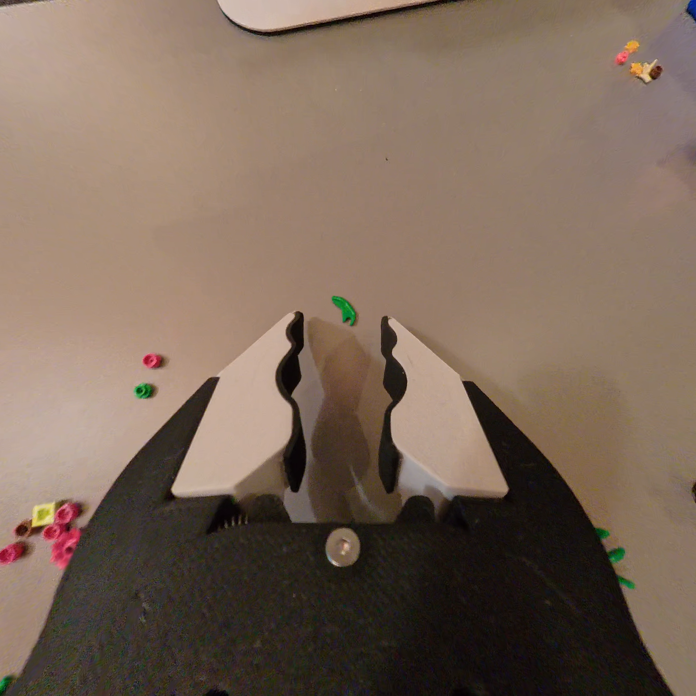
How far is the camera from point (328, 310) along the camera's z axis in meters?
0.164

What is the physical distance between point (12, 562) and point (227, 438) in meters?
0.144

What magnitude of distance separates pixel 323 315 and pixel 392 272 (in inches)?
1.94

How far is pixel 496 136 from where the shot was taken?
0.657ft

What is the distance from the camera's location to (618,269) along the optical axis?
0.189 metres

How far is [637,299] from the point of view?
0.186 m

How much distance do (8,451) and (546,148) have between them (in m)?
0.354

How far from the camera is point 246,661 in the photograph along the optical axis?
0.039m

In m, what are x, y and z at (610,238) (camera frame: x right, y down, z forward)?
(0.174, -0.072, 0.193)

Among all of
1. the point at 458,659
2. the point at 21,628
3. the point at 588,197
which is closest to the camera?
the point at 458,659

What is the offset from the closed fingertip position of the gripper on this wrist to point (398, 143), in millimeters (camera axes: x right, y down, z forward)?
(33, -119, 39)

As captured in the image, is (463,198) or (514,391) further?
(463,198)

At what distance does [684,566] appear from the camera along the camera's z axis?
156 mm

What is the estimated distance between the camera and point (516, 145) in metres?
0.201

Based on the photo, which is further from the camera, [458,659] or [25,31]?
[25,31]

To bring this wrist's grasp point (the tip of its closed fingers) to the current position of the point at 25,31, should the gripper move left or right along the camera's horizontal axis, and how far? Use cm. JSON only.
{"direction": "left", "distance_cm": 19.6}

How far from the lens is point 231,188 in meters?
0.173

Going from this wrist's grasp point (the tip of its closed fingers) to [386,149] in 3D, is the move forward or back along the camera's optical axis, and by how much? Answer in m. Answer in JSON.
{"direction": "forward", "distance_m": 0.037}

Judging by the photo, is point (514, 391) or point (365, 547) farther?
point (514, 391)

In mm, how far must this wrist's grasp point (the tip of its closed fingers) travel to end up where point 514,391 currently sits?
103

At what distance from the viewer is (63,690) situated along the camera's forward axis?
0.122ft

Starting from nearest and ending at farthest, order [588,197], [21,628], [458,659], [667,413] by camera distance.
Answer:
[458,659] < [21,628] < [667,413] < [588,197]

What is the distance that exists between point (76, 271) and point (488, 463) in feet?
0.677

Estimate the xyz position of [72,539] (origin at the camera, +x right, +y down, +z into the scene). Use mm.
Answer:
(-120, 83, 127)

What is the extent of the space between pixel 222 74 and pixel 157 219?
109 millimetres

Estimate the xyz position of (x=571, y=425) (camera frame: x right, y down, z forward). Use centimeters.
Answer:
(12.7, 4.4, 16.6)

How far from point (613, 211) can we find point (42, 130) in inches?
14.03
